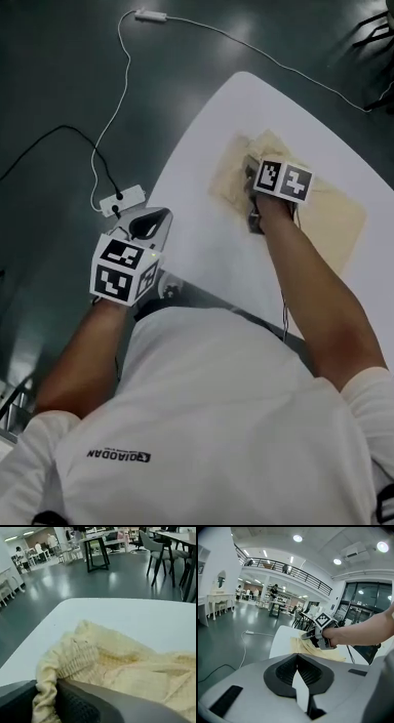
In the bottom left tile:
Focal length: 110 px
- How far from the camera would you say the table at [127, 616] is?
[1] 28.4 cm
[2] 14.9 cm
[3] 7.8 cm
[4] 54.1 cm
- [1] 28.4 cm
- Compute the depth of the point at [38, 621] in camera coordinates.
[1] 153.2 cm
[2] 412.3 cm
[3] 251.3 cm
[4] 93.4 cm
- [1] 153.2 cm
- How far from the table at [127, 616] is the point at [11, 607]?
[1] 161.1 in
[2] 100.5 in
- [2] 100.5 in
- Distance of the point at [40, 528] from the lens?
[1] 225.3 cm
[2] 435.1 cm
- [2] 435.1 cm
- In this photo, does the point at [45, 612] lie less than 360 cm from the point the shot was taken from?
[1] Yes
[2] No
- [1] Yes
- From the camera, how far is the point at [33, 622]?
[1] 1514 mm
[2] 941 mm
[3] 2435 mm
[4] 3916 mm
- [1] 1514 mm
